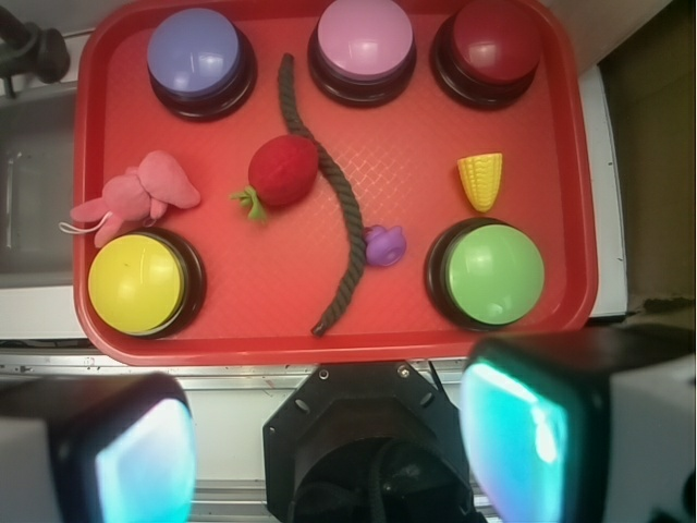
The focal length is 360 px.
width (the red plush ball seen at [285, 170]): 5.6 centimetres
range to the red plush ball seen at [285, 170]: 26.4 centimetres
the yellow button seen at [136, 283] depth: 25.7 centimetres
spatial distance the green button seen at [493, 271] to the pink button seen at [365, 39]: 20.0 centimetres
